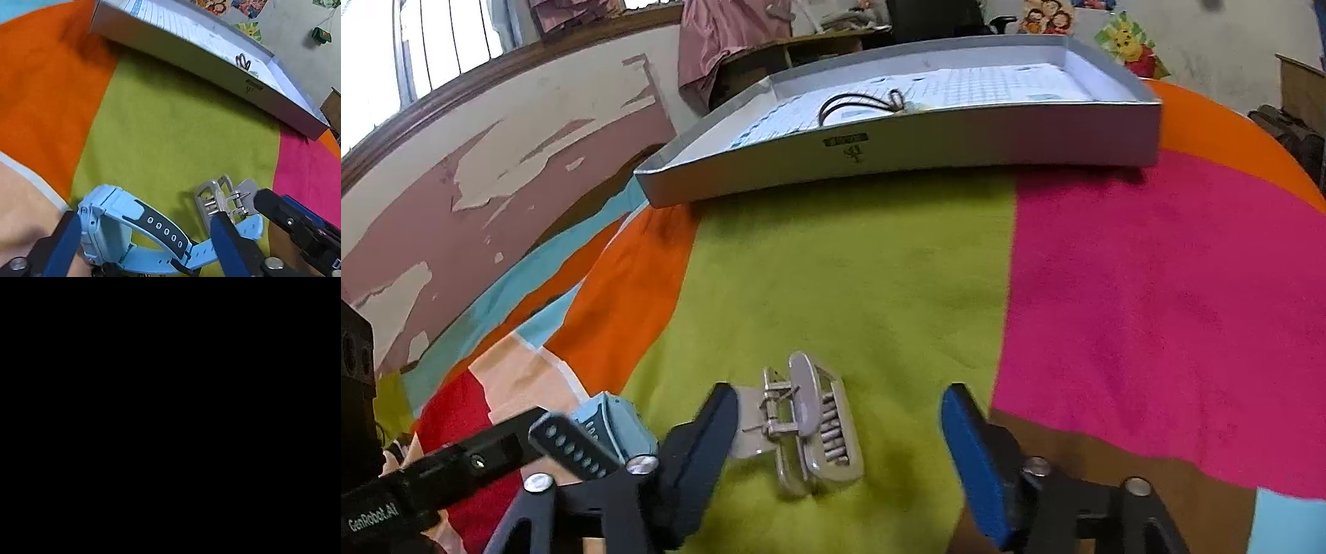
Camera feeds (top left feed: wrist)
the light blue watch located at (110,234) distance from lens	134 millimeters.
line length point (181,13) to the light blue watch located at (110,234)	416 millimeters.
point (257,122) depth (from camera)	285 millimeters.
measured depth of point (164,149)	223 millimeters.
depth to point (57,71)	201 millimeters.
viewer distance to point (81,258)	131 millimeters.
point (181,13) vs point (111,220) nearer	Point (111,220).
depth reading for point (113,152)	196 millimeters.
